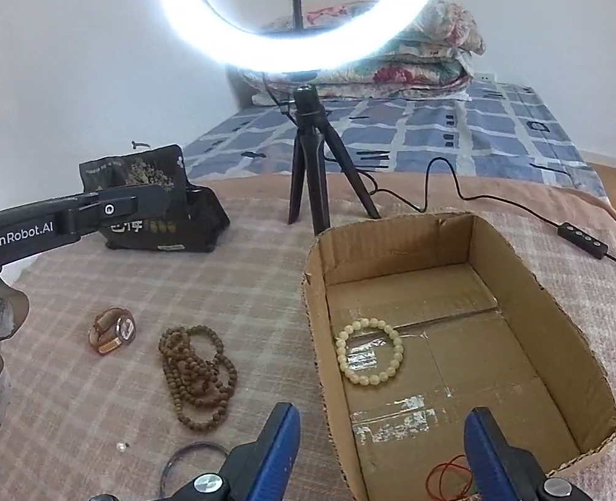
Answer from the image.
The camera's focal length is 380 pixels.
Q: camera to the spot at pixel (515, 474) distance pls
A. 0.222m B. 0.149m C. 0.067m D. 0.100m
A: C.
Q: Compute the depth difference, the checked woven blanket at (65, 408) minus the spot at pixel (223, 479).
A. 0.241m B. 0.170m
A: A.
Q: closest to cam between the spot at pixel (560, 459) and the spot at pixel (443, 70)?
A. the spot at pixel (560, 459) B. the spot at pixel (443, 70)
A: A.
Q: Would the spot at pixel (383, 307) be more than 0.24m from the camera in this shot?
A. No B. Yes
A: B.
